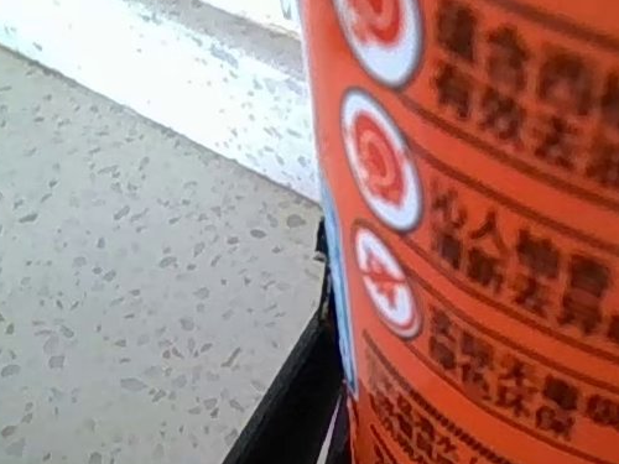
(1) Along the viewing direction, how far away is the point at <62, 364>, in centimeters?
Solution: 22.1 cm
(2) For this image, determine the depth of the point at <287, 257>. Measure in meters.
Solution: 0.237 m
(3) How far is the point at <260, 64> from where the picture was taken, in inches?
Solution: 9.2 in
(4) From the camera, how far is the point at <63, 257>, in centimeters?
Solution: 24.9 cm
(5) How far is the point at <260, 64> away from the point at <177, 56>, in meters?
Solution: 0.037 m
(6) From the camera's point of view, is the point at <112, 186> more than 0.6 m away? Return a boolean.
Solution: false
